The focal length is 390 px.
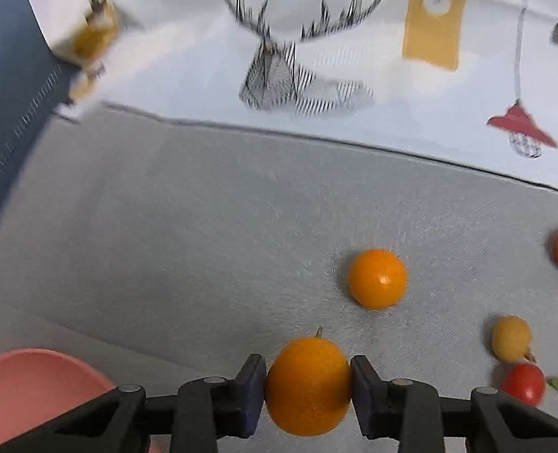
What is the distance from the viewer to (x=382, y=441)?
204mm

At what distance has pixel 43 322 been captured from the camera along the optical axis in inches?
9.79

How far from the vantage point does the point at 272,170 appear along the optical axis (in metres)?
0.312

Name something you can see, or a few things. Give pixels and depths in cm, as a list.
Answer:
- oval orange [309,385]: 12.3 cm
- pink bowl [23,391]: 21.5 cm

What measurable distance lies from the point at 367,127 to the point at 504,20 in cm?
22.1

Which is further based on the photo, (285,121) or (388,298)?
(285,121)

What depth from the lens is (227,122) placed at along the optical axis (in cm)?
34.3

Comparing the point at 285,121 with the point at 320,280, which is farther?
the point at 285,121

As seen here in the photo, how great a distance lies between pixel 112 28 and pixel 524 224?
1.574 feet

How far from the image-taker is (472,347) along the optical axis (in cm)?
22.9

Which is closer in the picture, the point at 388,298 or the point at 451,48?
the point at 388,298

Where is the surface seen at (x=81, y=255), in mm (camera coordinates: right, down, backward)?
(-156, 19, -279)

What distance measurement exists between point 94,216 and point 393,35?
0.342m

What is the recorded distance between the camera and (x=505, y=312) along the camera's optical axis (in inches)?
9.38

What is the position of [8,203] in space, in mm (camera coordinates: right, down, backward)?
(-259, -30, -307)

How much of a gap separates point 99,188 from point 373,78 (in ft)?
0.895

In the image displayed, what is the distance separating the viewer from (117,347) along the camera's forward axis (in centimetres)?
24.6

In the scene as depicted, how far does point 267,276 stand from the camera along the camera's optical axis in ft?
0.874
